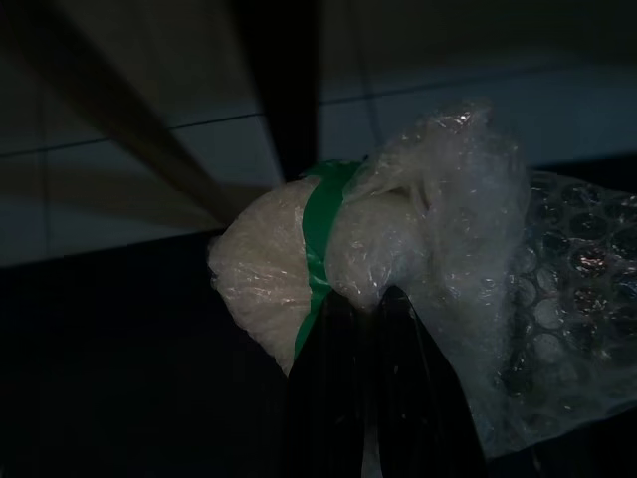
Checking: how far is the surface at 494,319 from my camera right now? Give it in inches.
~4.3 inches
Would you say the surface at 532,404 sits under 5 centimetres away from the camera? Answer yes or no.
No
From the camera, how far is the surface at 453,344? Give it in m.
~0.109 metres
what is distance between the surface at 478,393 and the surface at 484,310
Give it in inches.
~0.9 inches
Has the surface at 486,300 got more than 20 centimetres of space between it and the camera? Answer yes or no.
No
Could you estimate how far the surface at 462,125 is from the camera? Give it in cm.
~9.8 centimetres
